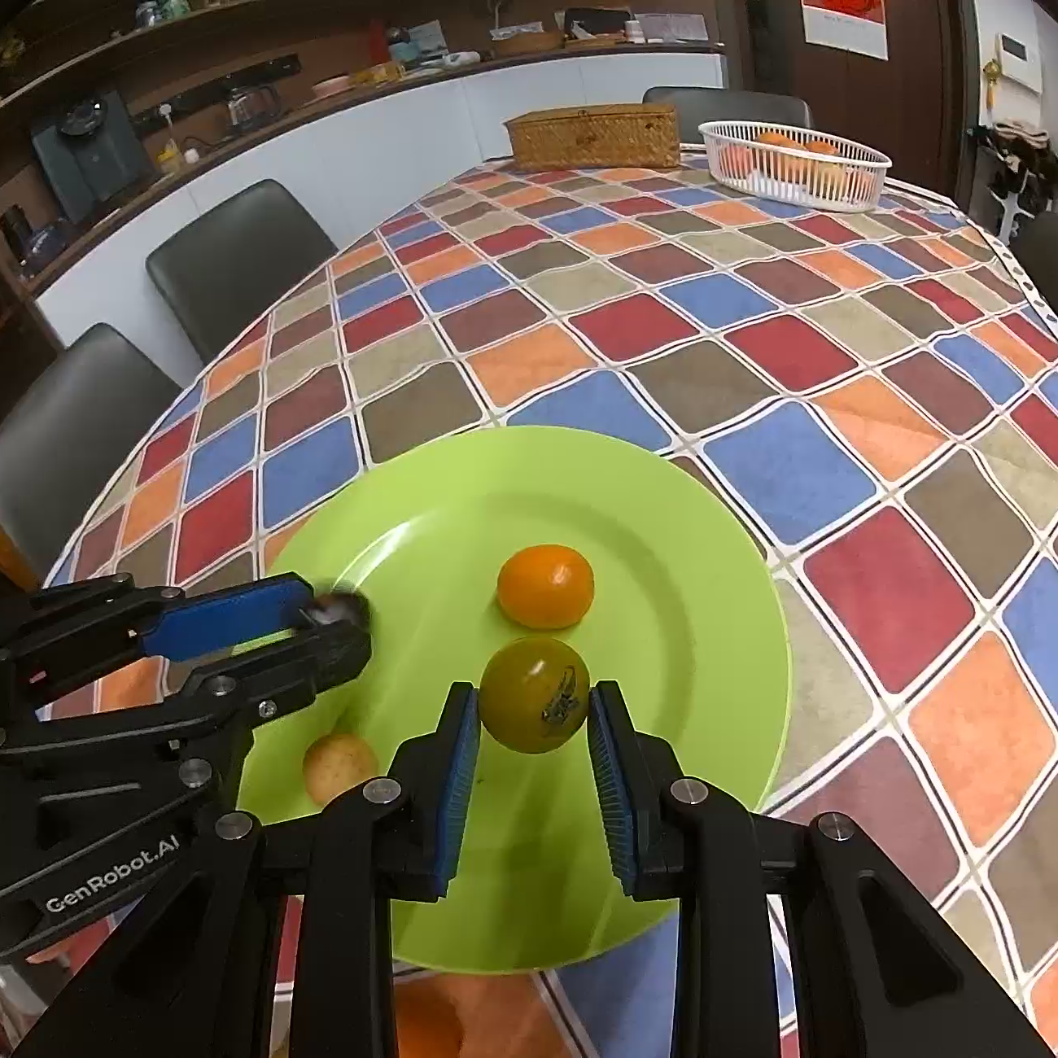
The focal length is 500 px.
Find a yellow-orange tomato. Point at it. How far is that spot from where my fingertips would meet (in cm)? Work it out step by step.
Where the fingertips would meet: at (537, 700), depth ~ 12.9 cm
Yellow-orange tomato: at (546, 582), depth ~ 17.0 cm
Forward = object depth - fingertip depth = 17.0 - 12.9 = 4.1 cm
Right of the fingertips ~ 0.3 cm
Down from the fingertips ~ -2.9 cm
Distance = sqrt(forward**2 + right**2 + down**2) = sqrt(4.1**2 + 0.3**2 + (-2.9)**2) = 5.0 cm
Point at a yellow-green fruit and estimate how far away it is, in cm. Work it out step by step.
Position in the image: (532, 696)
Edge pixels: (533, 636), (533, 753)
Size in the image = 753 - 636 = 117 px
True size ~ 2.8 cm
Distance = focal length * true size / size in the image = 500 * 2.8 / 117 = 12.0 cm
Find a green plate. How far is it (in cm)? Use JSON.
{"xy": [686, 618], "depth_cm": 17.0}
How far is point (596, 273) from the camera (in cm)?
34.9
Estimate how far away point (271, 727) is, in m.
0.173
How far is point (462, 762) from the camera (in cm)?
9.2
